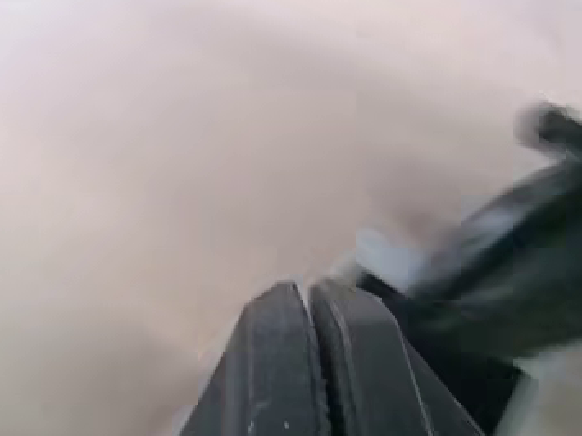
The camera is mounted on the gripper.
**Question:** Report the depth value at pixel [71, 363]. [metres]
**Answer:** The depth is 0.132 metres.

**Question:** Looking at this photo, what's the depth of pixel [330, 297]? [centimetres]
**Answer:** It's roughly 8.1 centimetres from the lens.

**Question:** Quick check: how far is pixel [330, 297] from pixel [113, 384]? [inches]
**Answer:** Straight line: 2.7 inches.

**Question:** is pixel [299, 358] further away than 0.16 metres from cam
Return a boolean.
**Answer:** false

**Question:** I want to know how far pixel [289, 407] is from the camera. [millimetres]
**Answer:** Close to 63 millimetres.

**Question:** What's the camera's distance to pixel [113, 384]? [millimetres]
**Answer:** That's 131 millimetres.

